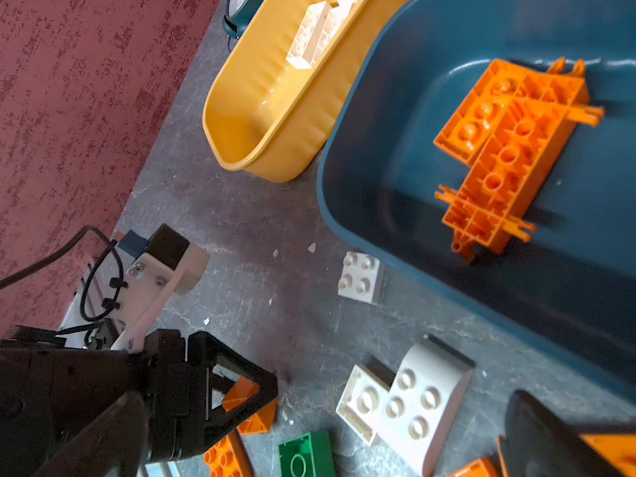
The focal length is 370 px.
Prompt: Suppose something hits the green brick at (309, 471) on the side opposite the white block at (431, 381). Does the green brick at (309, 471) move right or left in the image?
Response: right

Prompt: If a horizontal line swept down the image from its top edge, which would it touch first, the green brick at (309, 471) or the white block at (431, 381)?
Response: the white block

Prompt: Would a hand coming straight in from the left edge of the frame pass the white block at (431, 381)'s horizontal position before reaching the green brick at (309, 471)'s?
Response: no

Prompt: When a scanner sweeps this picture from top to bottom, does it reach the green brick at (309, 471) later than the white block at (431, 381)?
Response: yes

